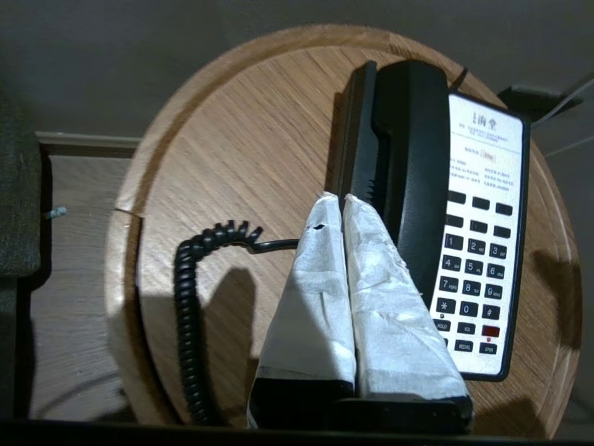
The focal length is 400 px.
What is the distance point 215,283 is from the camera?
27.2 cm

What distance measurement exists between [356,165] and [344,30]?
0.151 metres

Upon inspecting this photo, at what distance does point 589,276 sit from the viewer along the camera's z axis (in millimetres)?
907

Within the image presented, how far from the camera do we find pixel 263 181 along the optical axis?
11.70 inches

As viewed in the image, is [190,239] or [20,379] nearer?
[190,239]

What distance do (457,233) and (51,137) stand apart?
71.5cm

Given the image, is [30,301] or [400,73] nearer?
[400,73]

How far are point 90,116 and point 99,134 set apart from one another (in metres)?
0.070

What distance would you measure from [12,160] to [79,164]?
0.801 feet

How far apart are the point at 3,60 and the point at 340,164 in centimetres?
46.1

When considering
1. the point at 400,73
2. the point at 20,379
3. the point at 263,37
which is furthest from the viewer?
the point at 20,379

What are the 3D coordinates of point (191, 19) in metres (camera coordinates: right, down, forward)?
(-0.116, -0.225, 0.450)

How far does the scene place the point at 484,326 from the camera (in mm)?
286

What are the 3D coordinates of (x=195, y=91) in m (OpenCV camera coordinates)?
(-0.073, -0.095, 0.294)

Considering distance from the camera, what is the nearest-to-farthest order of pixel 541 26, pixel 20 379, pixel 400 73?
pixel 400 73
pixel 541 26
pixel 20 379

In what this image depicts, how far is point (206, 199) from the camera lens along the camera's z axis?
28.2 centimetres

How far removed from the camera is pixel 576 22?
1.602 feet

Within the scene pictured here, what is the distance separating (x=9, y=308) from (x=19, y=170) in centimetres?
20.6

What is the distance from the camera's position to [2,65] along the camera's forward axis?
1.632ft

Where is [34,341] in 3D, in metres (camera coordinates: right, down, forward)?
(-0.460, 0.208, 0.709)

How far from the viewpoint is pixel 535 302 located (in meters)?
0.373

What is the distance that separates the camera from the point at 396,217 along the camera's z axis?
23.0 centimetres

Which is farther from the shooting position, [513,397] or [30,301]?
[30,301]
